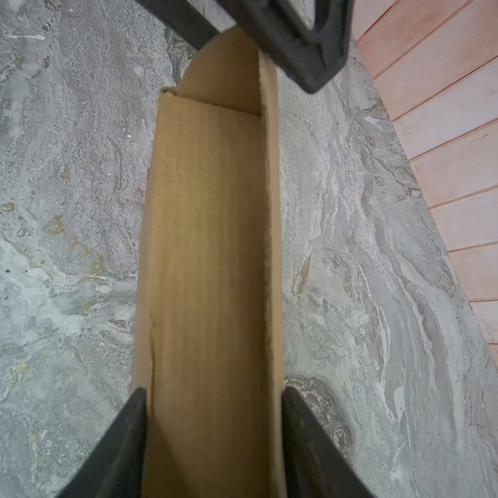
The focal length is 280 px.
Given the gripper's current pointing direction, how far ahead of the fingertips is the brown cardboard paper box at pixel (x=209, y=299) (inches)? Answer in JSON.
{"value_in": 0.6}
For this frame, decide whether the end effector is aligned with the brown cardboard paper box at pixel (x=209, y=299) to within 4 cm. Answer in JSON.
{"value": true}
